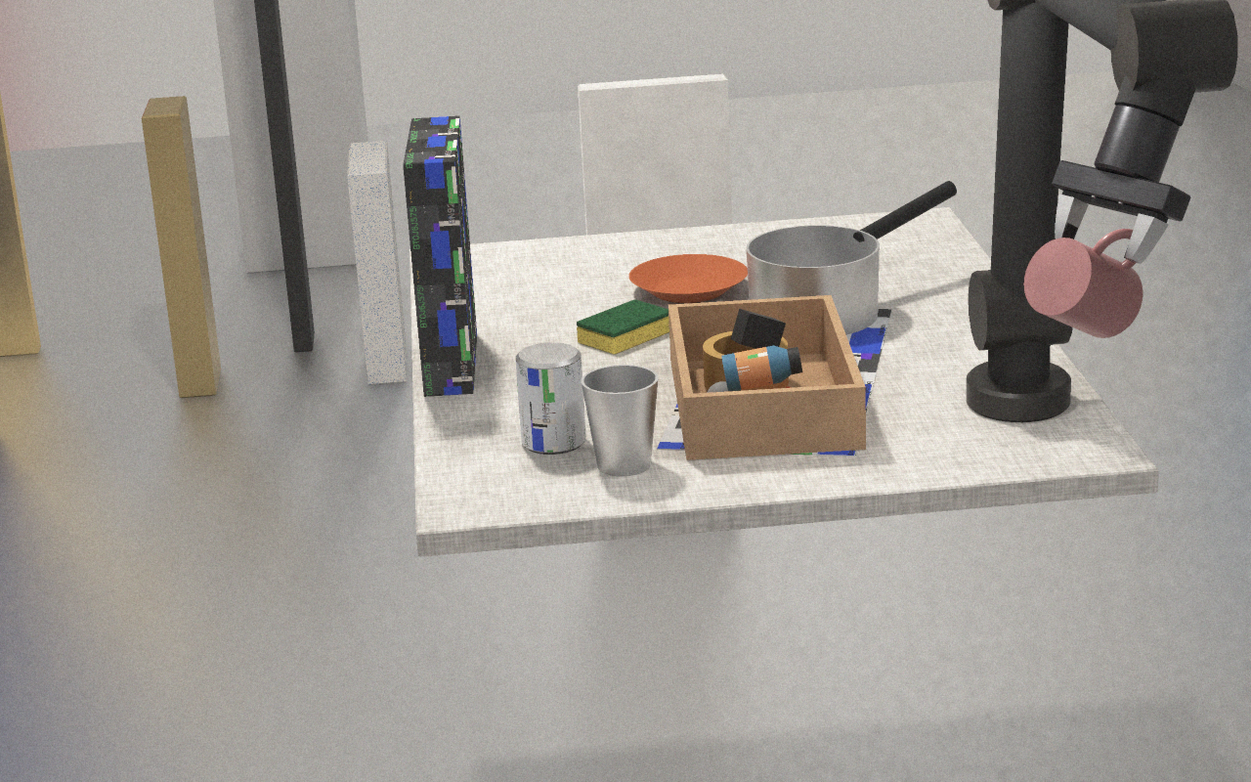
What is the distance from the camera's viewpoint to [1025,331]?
96.85 inches

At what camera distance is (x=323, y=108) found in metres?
5.54

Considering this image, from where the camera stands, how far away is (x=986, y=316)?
2.45m

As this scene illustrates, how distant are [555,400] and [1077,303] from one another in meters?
0.61

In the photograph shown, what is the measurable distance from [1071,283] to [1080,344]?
9.438 feet

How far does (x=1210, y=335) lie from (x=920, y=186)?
1.33 meters

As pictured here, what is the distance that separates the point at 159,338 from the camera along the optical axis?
17.289ft

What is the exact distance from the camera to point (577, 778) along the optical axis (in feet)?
11.07

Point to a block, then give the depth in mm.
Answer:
(756, 329), 2540 mm

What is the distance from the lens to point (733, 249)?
3101 millimetres

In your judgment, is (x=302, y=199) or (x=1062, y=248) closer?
(x=1062, y=248)

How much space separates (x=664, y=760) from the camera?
3.41 metres

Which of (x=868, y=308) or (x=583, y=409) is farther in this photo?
(x=868, y=308)

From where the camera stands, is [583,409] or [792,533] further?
[792,533]

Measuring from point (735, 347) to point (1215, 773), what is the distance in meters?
1.19

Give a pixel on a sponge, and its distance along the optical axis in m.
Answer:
[624, 326], 2.753 m

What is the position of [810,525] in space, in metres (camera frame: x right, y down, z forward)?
(0.351, 0.255, 4.154)

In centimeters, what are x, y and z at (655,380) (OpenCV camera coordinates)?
(3.2, -1.1, 238.3)

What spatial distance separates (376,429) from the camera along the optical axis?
4686mm
